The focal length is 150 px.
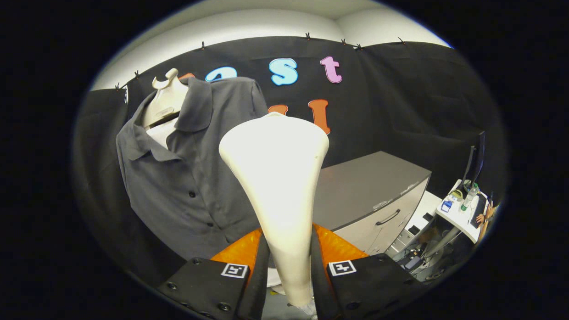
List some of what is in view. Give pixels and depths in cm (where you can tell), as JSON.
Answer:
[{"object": "shirt", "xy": [188, 178], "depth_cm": 28.1}, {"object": "hanger", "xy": [165, 98]}, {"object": "cabinet", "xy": [372, 192], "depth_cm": 41.5}]

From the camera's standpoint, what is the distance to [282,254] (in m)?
0.10

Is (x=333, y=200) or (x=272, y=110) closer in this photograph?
(x=333, y=200)

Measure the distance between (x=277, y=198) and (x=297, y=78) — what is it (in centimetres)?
109.2

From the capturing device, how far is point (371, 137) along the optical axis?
129.3 cm

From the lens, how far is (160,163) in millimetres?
246

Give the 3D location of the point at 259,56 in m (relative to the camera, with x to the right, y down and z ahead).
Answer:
(-0.181, -0.831, 0.797)

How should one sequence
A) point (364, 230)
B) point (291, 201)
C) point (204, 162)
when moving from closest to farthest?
point (291, 201) → point (204, 162) → point (364, 230)

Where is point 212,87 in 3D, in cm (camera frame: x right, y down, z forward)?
(-15.9, -18.4, 26.4)

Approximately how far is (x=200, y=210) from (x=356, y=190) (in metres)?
0.46

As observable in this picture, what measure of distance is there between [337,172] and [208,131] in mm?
490

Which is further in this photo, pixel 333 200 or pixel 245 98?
pixel 333 200

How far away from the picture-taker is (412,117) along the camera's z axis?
2.792ft

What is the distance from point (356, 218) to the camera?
0.33 m

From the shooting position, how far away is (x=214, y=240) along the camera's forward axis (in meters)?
0.32

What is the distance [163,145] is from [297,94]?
37.28 inches

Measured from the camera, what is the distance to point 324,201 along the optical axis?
424 mm

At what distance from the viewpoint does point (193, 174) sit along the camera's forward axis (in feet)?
0.93
